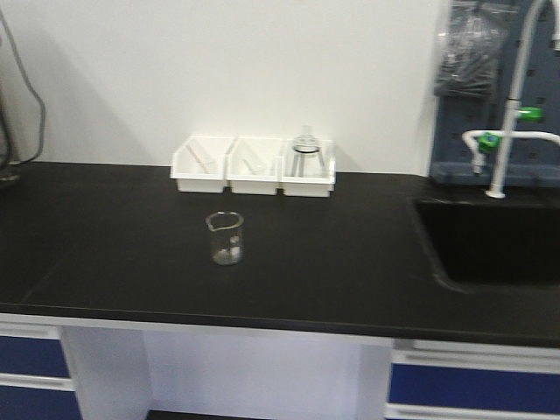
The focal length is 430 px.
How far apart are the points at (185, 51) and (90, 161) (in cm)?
52.8
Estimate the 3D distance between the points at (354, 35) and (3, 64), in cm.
111.8
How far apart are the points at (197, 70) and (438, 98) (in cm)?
74.9
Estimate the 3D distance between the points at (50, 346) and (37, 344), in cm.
2.6
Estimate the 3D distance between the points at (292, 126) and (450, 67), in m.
0.494
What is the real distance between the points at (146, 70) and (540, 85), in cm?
119.3
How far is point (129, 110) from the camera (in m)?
1.447
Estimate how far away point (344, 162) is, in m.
1.433
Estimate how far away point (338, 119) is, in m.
1.382
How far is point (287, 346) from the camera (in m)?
1.314
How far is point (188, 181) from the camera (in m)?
1.271
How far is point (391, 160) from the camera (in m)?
1.414
